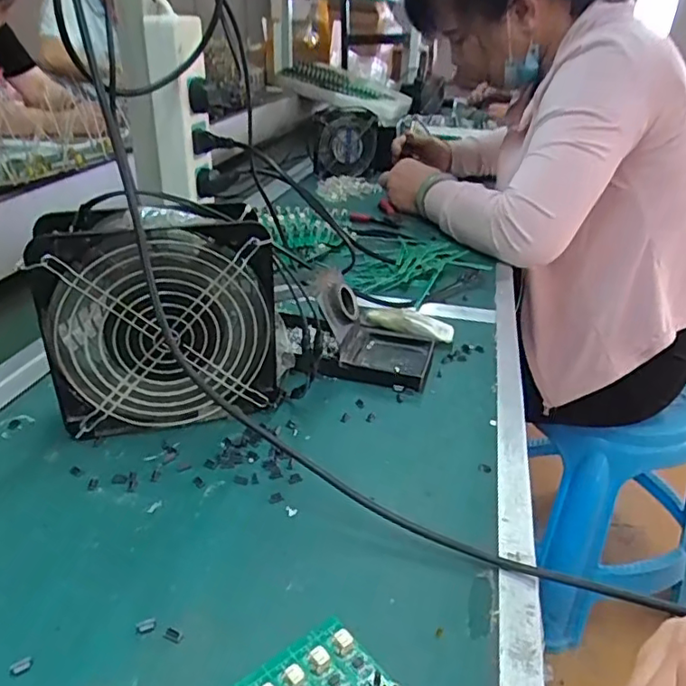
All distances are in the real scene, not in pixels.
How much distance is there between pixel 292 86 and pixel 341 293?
51.65 inches

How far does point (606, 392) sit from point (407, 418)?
568 millimetres

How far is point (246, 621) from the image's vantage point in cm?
29.5

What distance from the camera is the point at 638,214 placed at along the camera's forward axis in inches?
31.66

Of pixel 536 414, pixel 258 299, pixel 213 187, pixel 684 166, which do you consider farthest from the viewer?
pixel 536 414

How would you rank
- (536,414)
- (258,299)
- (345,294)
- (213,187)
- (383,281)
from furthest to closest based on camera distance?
(536,414), (383,281), (213,187), (345,294), (258,299)

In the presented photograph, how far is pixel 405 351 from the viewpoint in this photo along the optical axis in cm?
53.1

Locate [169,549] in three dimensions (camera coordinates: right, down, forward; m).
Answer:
(-0.099, 0.119, 0.337)

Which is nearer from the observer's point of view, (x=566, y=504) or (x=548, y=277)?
(x=548, y=277)

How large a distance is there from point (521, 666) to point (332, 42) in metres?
2.341

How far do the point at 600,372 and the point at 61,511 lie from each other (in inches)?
29.83

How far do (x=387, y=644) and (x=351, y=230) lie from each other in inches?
24.46

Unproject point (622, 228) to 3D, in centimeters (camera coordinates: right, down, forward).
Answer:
(38.0, -15.6, 80.1)

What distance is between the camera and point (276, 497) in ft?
1.229

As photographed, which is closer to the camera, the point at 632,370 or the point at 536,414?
the point at 632,370

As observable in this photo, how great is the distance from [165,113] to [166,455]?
343mm

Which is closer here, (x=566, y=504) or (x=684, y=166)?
(x=684, y=166)

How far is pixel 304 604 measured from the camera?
1.003 ft

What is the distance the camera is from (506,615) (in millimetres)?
302

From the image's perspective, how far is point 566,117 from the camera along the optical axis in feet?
2.320

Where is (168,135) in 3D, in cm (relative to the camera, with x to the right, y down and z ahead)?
(-17.1, -20.4, 57.7)

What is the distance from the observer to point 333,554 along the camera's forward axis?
1.112 ft

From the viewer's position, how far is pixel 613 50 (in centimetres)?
72.5
